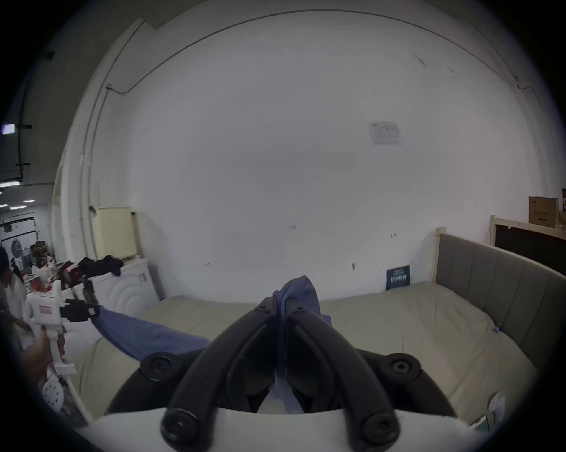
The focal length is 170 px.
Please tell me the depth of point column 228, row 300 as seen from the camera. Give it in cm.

Its depth is about 110.8 centimeters.

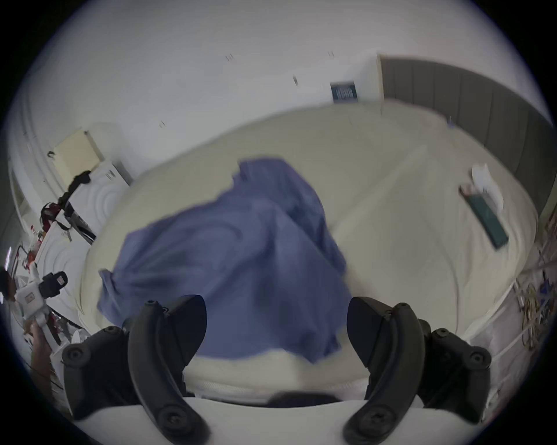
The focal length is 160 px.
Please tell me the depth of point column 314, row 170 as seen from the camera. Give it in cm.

Its depth is about 36.5 centimeters.

